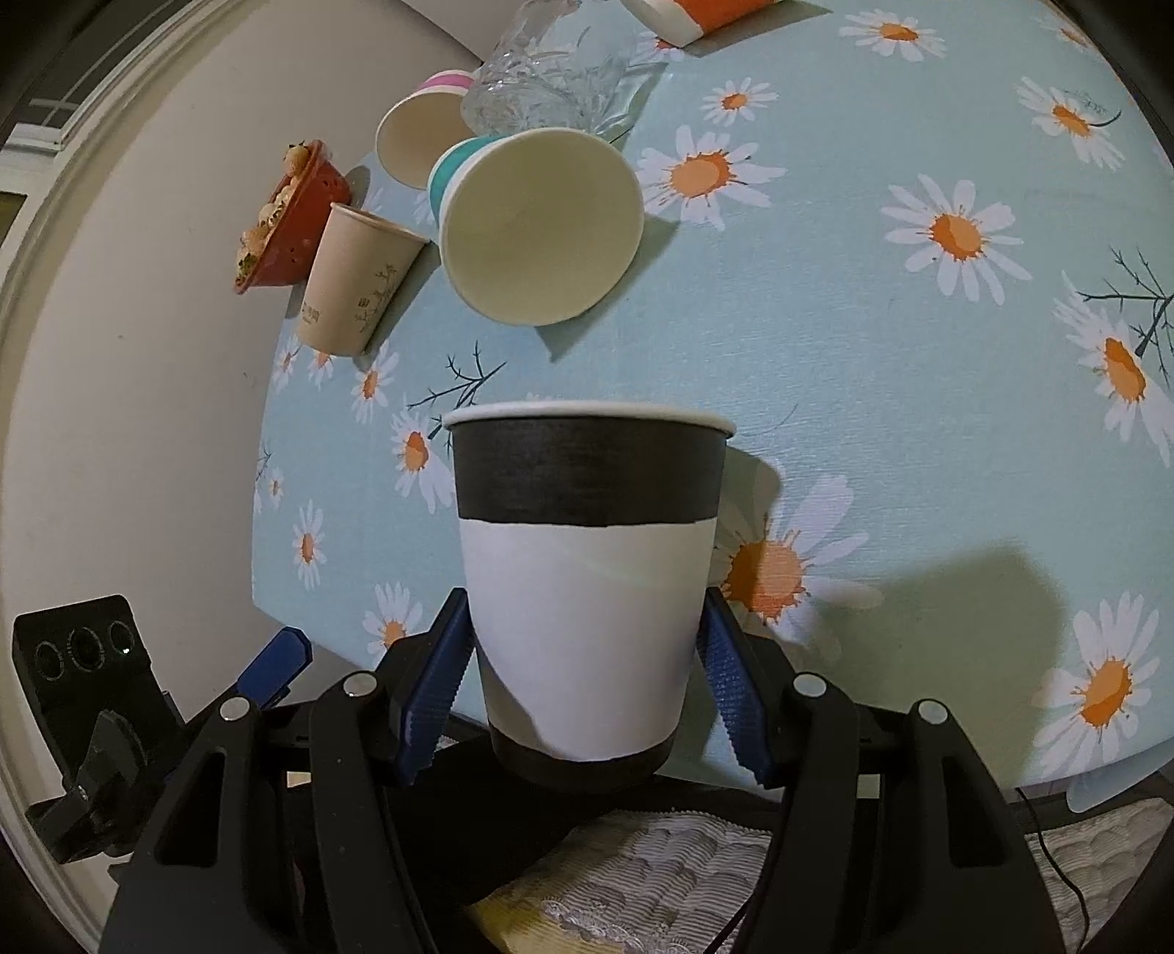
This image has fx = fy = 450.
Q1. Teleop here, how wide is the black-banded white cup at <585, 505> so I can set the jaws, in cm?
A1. 5.4 cm

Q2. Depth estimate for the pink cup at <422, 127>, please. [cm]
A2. 18.8 cm

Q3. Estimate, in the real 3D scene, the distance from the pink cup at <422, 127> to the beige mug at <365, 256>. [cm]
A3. 8.7 cm

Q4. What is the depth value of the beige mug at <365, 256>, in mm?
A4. 209 mm

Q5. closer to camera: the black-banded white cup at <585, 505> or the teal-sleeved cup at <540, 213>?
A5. The black-banded white cup

